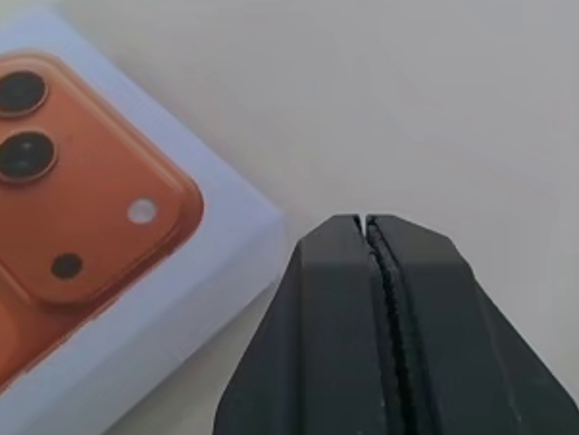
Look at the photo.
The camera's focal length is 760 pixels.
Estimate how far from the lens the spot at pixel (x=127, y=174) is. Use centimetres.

That's 17.1cm.

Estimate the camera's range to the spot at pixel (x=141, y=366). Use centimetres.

The camera is 16.3cm from the spot at pixel (x=141, y=366).

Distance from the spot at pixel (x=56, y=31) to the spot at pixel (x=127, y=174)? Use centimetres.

approx 5.6cm

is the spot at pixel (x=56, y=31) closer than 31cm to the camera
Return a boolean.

True

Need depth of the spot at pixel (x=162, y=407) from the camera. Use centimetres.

18.0cm or so.

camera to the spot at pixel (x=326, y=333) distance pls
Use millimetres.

About 68mm.

